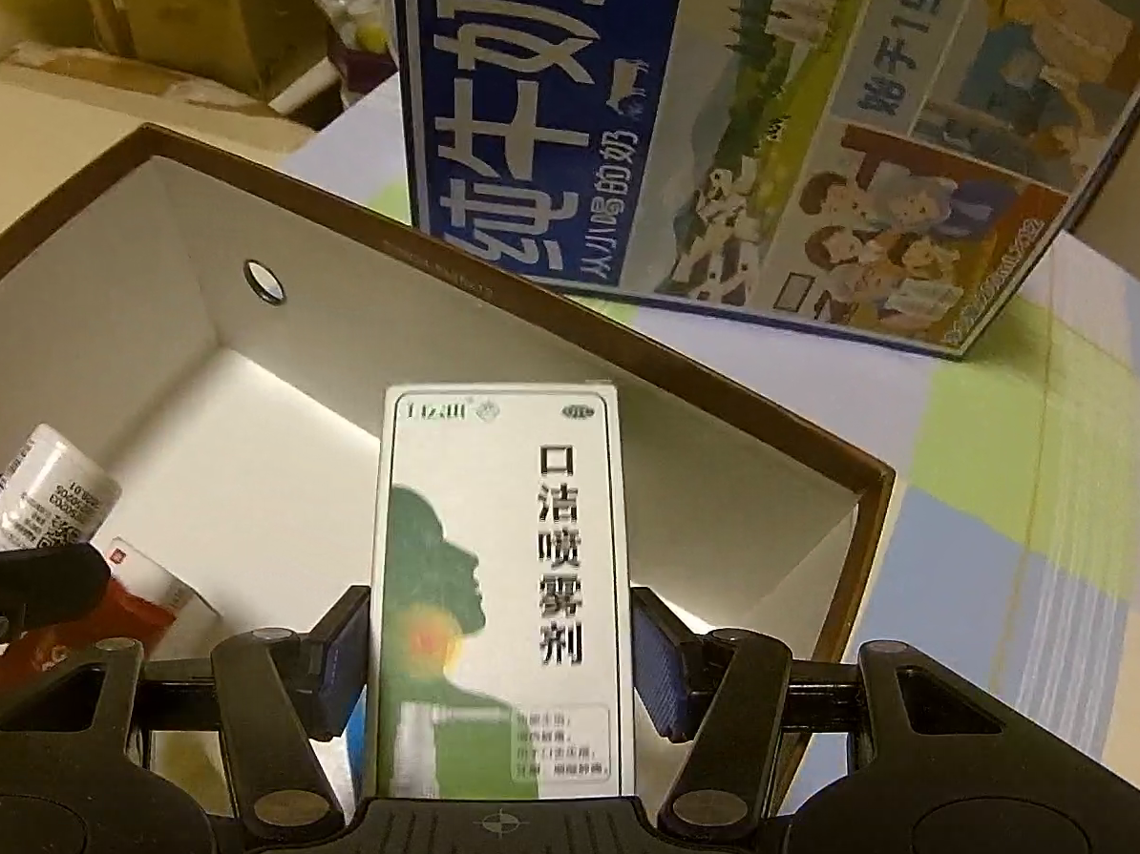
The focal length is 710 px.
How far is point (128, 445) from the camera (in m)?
0.267
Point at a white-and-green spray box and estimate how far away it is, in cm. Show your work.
Pixel: (502, 593)
Endpoints: (374, 592), (627, 592)
Size in the image = 627 - 374 = 253 px
Physical size: about 4.7 cm
Depth = focal length * physical size / size in the image = 710 * 4.7 / 253 = 13.2 cm
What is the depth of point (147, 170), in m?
0.209
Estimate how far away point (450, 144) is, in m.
0.254
